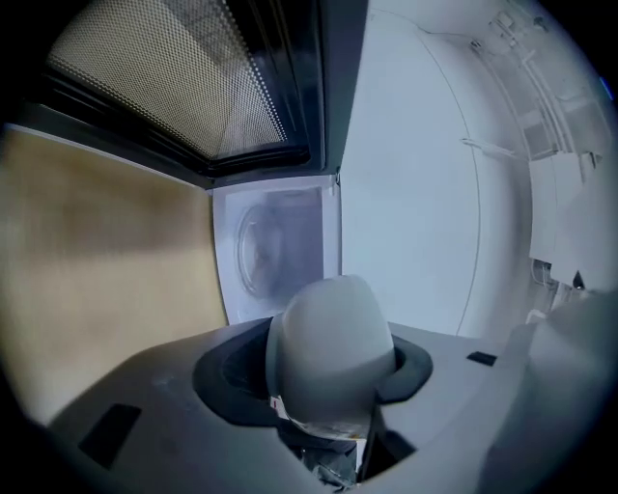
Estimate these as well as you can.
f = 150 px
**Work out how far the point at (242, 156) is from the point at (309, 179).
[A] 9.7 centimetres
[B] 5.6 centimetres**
A

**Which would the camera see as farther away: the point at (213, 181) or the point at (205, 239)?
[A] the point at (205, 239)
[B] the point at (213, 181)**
A

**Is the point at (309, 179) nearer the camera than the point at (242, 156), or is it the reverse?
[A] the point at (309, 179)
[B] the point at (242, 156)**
B

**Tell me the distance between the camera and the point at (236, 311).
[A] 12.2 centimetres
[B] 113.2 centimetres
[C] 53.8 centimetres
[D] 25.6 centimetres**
D

